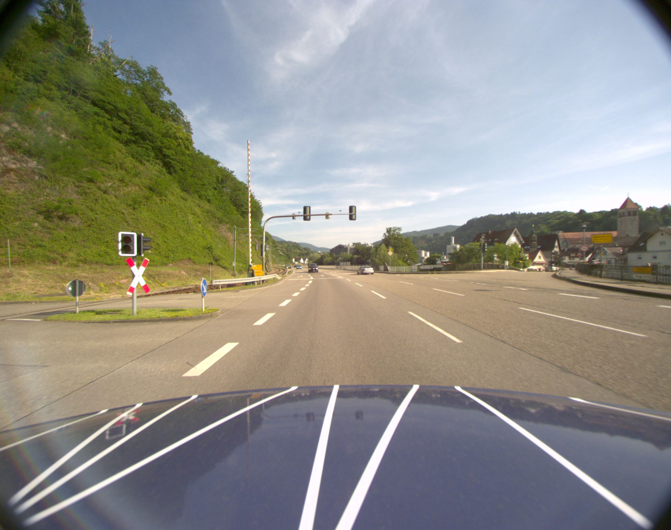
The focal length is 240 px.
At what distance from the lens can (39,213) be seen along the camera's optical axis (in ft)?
63.9

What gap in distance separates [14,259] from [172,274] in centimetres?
980

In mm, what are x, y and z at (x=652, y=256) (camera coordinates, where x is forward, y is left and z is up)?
(53682, -71870, 2656)

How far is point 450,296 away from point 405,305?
316 cm

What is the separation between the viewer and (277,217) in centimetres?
2088

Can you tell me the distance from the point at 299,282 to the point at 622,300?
65.4ft

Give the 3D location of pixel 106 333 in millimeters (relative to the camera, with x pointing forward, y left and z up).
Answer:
(6529, 6399, -1814)

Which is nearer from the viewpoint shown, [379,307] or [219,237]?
[379,307]

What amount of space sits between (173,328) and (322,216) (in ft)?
52.1

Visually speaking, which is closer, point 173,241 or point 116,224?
point 116,224

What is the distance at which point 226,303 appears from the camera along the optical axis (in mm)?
11317

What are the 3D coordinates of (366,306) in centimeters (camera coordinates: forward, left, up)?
(909, -116, -151)

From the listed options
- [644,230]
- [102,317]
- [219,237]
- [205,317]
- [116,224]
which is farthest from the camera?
[644,230]

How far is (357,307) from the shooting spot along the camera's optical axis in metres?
9.10

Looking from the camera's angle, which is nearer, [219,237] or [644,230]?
[219,237]

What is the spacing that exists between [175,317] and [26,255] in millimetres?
18270

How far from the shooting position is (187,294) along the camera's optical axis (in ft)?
54.6

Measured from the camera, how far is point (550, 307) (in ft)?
26.3

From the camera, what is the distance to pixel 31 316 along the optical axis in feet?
30.7

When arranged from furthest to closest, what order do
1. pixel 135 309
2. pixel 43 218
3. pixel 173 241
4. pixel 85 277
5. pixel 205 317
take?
pixel 173 241 > pixel 43 218 > pixel 85 277 > pixel 135 309 > pixel 205 317

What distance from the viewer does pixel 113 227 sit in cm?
2412

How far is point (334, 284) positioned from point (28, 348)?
1595 centimetres

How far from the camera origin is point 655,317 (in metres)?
6.30
